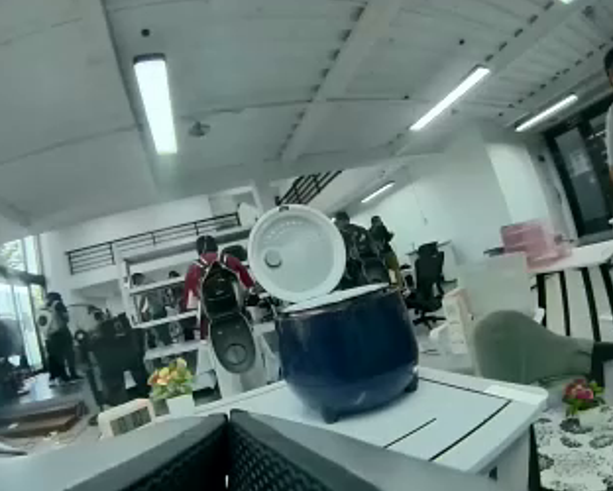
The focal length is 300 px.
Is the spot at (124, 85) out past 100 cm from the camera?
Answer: yes
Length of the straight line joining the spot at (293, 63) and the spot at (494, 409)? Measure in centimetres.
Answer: 285.9 cm
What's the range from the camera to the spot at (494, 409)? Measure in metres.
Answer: 0.426 m
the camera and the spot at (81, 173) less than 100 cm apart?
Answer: no
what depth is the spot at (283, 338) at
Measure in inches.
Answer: 23.3 in
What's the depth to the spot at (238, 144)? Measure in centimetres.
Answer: 357.9 cm
